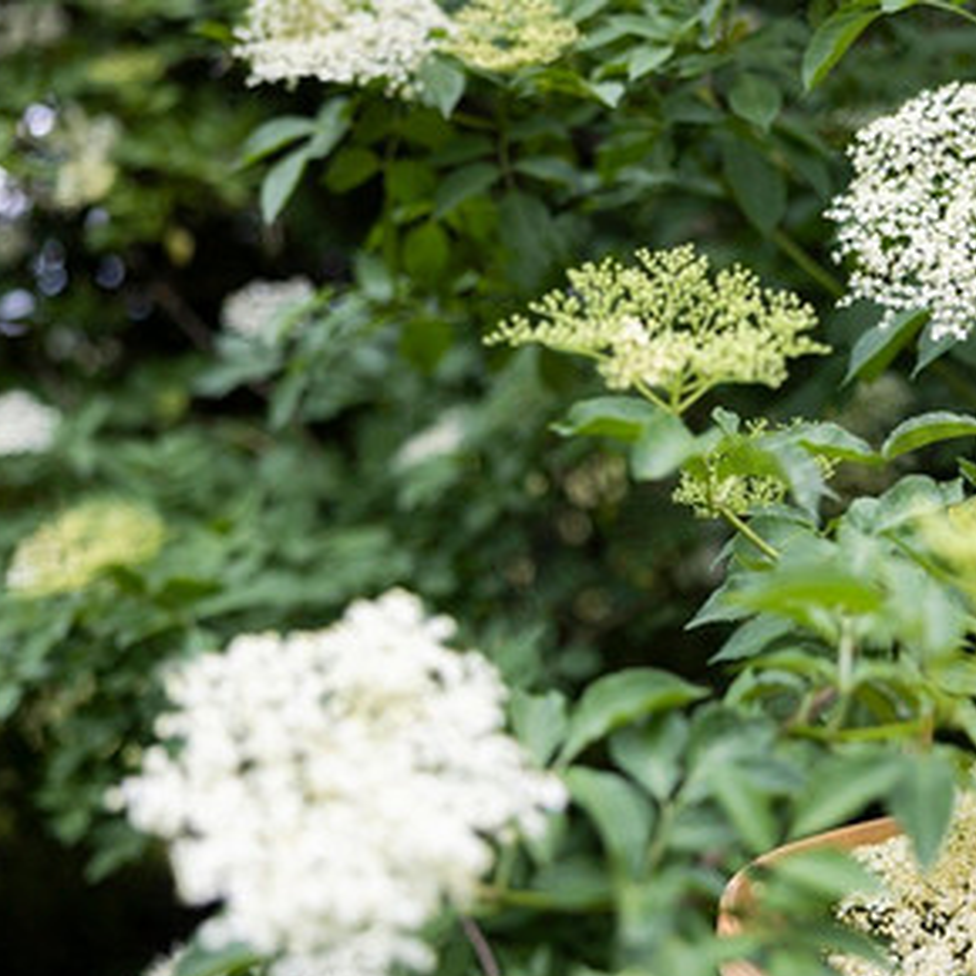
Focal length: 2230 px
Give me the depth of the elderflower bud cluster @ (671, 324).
Measured from the camera, the elderflower bud cluster @ (671, 324) is 1.01 m away.
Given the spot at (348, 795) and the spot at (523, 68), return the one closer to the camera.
Depth-wise, of the spot at (348, 795) and the spot at (523, 68), the nearer is the spot at (348, 795).
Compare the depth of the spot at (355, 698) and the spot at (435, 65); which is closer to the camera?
The spot at (355, 698) and the spot at (435, 65) differ in depth, and the closer of them is the spot at (355, 698).
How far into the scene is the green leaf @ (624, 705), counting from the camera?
The green leaf @ (624, 705) lies at roughly 0.83 m from the camera.
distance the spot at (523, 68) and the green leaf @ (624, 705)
As the crow flies, the spot at (523, 68) to the green leaf @ (624, 705) is 0.58 m.
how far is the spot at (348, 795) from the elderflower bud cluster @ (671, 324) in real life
The actual distance between the elderflower bud cluster @ (671, 324) and the spot at (348, 795) is close to 0.32 m.
